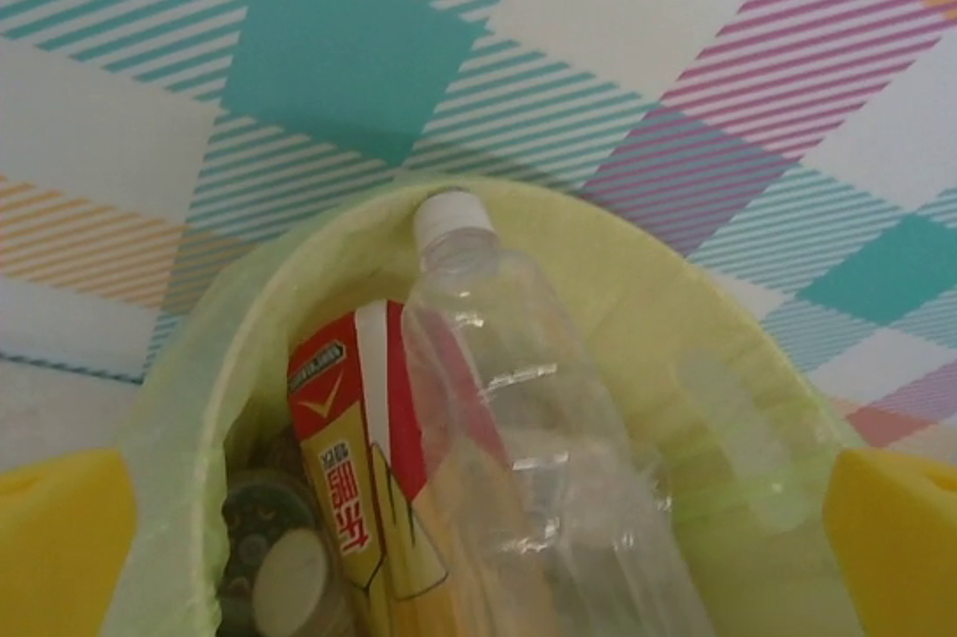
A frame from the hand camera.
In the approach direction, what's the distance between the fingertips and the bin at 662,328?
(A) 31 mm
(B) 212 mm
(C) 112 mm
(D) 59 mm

(B) 212 mm

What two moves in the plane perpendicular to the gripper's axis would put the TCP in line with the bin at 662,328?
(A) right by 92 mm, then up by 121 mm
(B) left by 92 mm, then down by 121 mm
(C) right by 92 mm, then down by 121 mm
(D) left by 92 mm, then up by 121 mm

(C) right by 92 mm, then down by 121 mm

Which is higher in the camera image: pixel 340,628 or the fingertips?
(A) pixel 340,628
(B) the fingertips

(B) the fingertips

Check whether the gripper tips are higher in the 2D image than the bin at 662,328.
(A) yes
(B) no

(B) no

